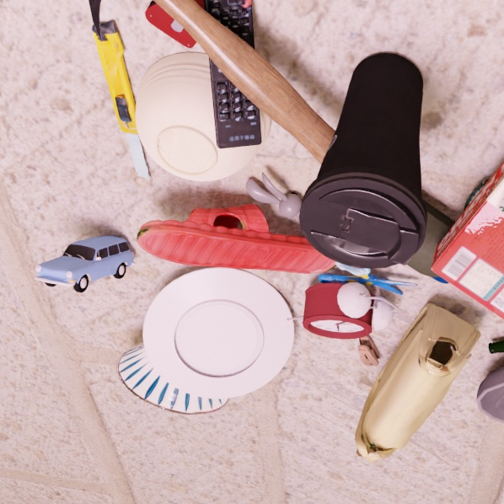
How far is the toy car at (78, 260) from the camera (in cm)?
98.8
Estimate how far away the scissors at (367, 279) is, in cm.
96.8
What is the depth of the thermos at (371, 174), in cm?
70.7
